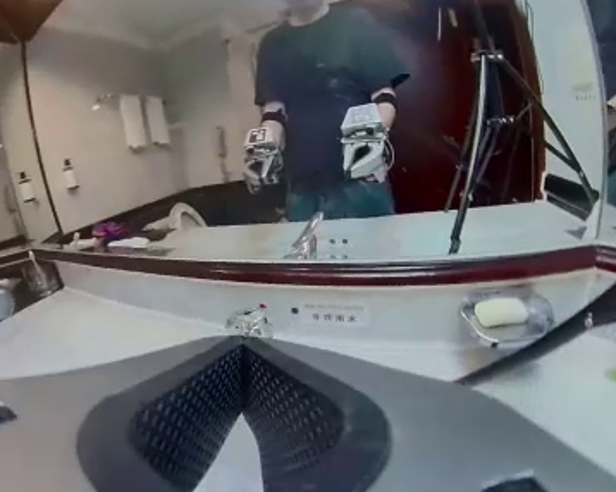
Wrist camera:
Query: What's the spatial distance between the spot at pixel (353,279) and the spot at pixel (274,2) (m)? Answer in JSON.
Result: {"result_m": 2.123}
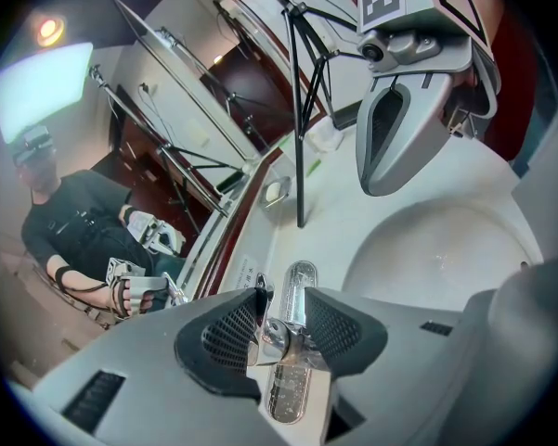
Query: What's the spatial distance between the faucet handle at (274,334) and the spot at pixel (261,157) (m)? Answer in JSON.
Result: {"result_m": 0.458}
